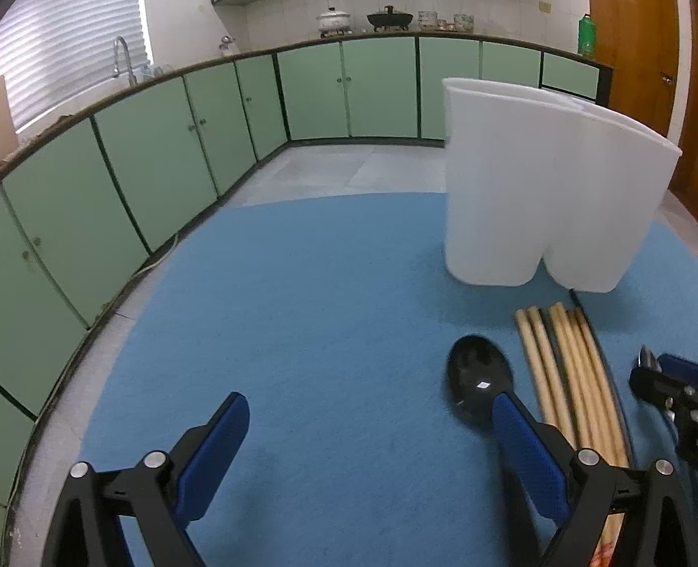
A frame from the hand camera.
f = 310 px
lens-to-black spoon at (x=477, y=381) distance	12.4 cm.
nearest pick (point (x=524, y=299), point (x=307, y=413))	Point (x=307, y=413).
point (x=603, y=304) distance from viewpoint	16.7 cm.
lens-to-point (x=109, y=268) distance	95.1 cm.
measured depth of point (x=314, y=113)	187.7 cm.
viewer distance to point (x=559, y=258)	17.3 cm.
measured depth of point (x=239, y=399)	10.4 cm.
